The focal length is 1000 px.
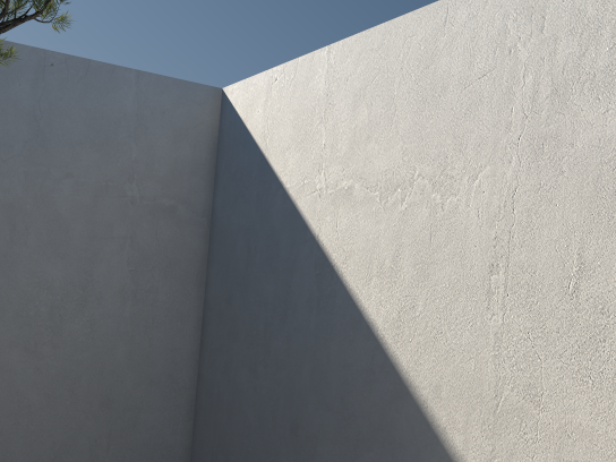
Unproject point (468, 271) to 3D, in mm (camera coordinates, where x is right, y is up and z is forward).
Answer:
(697, -180, 4477)

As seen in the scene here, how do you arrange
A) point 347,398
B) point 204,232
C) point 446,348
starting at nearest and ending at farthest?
1. point 446,348
2. point 347,398
3. point 204,232

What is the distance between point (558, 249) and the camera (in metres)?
4.06

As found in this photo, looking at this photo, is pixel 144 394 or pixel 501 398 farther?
pixel 144 394

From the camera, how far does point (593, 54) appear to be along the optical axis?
408cm

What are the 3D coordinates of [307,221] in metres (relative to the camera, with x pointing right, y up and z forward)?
(-0.01, 0.05, 5.64)

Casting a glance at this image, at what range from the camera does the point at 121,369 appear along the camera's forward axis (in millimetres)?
6244

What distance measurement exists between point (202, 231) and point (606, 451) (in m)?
3.51

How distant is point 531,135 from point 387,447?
158cm

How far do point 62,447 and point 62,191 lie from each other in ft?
5.19

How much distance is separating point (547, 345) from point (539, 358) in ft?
0.20

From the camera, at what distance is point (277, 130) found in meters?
6.06

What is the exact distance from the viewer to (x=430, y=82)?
16.1 ft

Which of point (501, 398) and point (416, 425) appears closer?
point (501, 398)

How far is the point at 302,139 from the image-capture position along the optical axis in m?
5.81

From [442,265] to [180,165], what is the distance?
8.12 ft

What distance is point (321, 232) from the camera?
5512mm

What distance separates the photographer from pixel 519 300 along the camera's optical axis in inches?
165

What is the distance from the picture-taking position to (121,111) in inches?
251

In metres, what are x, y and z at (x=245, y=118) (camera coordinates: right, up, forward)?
(-0.40, 0.70, 6.43)

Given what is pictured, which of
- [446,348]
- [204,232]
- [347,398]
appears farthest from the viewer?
[204,232]

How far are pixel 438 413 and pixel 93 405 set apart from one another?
8.34 ft

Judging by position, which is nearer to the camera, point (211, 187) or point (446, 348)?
point (446, 348)
